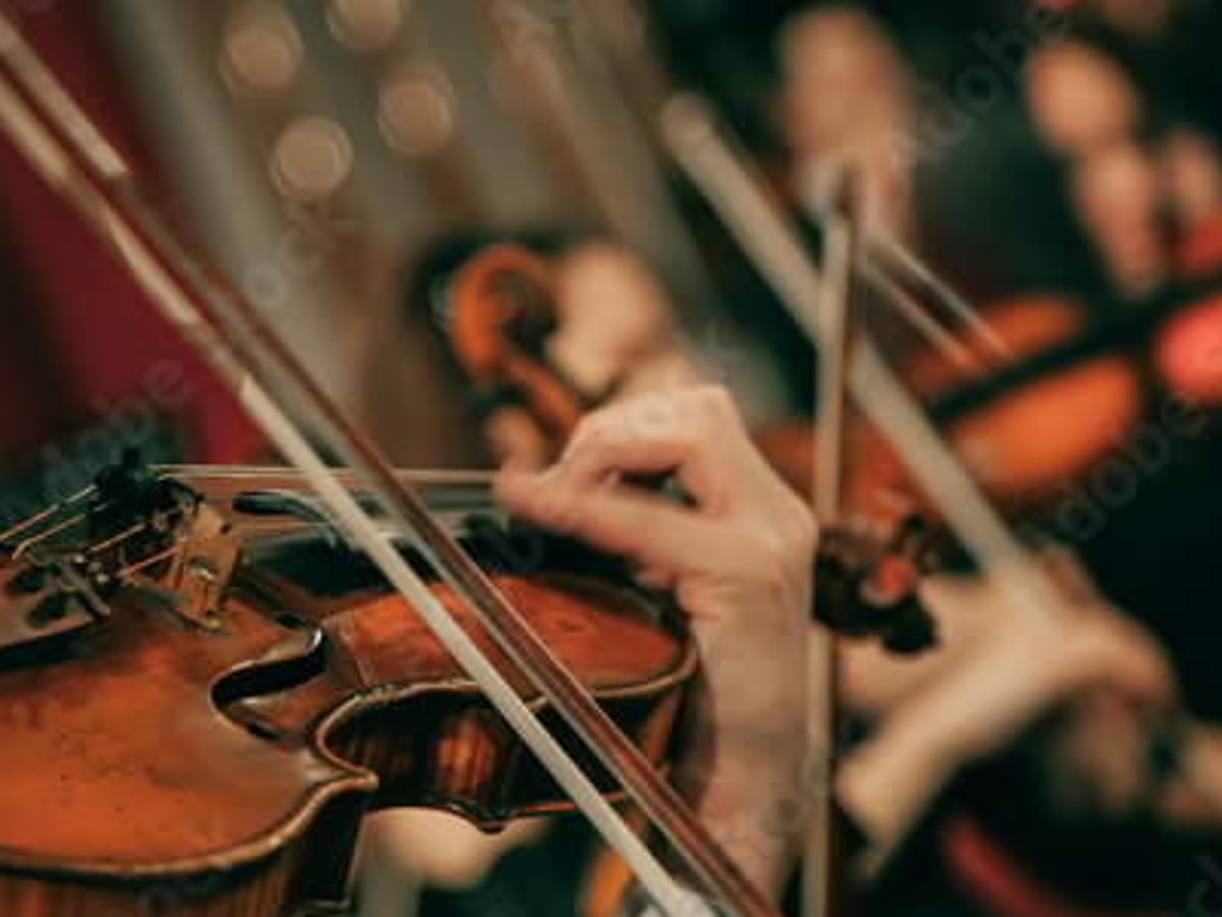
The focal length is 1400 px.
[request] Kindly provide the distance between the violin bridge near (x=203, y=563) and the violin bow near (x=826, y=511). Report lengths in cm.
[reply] 33.8
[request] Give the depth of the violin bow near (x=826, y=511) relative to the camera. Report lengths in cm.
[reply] 67.9
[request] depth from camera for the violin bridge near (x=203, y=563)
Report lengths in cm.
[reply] 43.3
